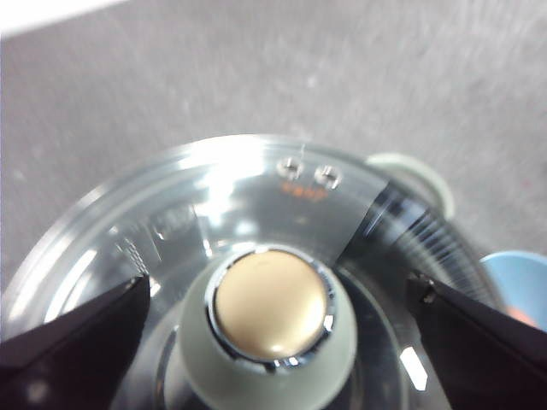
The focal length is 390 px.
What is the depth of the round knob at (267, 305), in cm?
13.6
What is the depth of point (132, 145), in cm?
40.6
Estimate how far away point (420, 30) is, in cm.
54.1
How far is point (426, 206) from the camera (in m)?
0.230
